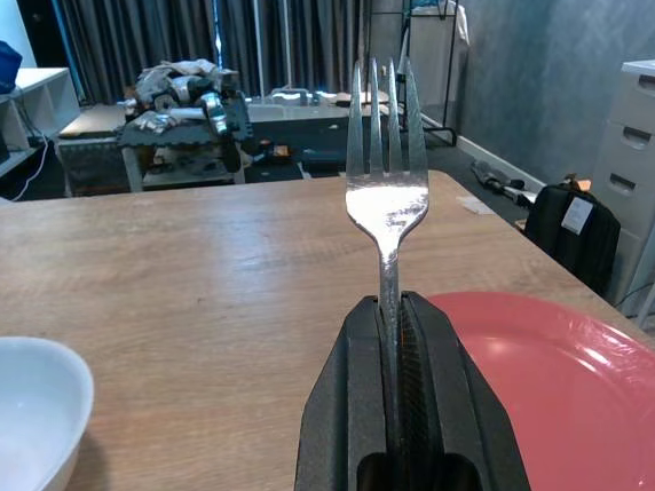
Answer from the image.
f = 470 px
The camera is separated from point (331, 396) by 3 inches.
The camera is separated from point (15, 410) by 10 inches.
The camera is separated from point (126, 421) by 11 inches.
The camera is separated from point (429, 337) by 3 inches.
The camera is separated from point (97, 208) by 22 inches.
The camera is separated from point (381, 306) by 4 inches.
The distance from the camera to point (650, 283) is 50 inches.
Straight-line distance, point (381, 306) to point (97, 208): 21 inches.
